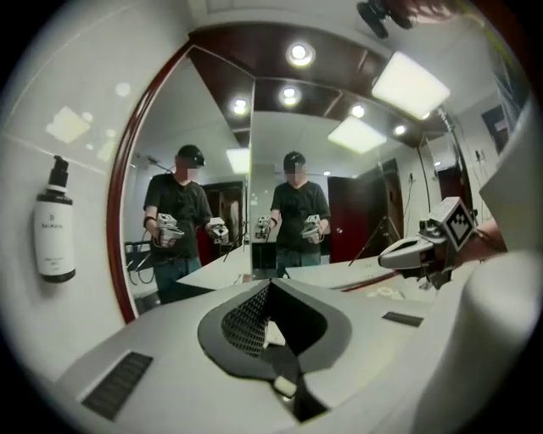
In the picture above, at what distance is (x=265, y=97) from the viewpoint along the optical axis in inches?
25.70

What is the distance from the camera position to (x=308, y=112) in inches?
30.48

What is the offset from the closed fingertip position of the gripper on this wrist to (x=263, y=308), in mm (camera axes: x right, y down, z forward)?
(-12, 22, -21)

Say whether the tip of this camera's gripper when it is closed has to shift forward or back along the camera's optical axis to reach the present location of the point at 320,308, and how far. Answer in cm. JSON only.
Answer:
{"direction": "back", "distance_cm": 5.2}

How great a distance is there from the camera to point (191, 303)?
62 millimetres

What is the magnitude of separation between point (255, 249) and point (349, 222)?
1535 mm

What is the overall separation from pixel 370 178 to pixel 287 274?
2.206 m

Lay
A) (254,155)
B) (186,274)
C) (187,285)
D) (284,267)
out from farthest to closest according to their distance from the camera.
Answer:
(254,155)
(284,267)
(186,274)
(187,285)

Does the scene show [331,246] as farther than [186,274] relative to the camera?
Yes

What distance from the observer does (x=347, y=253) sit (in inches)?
71.03

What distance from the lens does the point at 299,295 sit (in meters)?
0.075

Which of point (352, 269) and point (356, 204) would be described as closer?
point (352, 269)

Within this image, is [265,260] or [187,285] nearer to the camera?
[187,285]

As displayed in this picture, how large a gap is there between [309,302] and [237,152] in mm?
1228

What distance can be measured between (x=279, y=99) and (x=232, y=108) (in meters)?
0.324

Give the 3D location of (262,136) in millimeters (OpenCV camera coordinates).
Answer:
(-67, -877, 1305)

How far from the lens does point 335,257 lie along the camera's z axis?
1.802 metres

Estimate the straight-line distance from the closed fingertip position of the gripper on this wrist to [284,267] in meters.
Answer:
1.061

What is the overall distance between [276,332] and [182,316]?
1.478 feet

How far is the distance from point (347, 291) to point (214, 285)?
0.751 metres

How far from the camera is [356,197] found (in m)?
1.897

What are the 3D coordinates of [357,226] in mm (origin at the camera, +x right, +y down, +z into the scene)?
(1459, 196, 1847)

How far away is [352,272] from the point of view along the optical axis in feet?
2.680

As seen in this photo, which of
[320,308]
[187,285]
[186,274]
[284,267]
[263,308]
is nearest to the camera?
[320,308]

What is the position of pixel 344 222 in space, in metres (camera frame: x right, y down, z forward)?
(1.193, 0.121, 1.851)

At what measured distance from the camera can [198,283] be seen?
0.726 m

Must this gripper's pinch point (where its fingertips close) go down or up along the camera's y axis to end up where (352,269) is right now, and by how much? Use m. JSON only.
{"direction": "down", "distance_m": 0.386}
